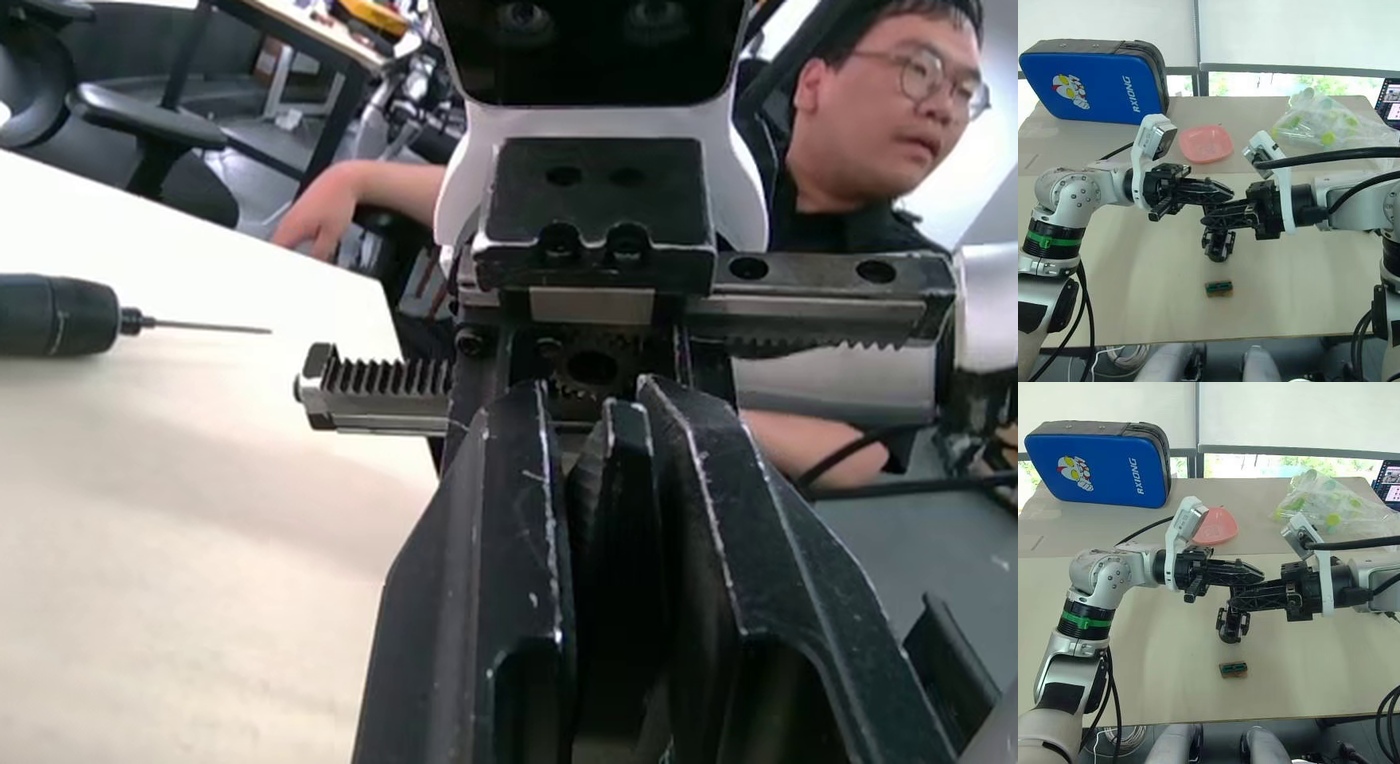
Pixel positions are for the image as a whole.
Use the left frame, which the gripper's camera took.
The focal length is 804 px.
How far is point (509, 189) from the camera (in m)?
0.118
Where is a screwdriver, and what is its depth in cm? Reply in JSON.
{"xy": [5, 312], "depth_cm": 36.5}
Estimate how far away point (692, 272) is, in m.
0.116
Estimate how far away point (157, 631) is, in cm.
28.6
